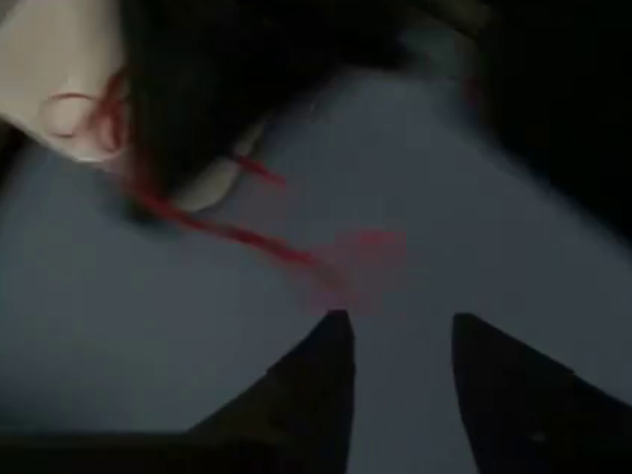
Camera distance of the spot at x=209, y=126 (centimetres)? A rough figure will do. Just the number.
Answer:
11
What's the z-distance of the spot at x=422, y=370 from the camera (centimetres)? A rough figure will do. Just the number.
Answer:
22
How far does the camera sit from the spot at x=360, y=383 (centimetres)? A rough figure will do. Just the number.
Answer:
23
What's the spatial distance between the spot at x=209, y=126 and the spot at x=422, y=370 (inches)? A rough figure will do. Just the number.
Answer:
6
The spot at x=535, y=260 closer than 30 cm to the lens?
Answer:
yes
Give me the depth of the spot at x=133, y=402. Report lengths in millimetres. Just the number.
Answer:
270
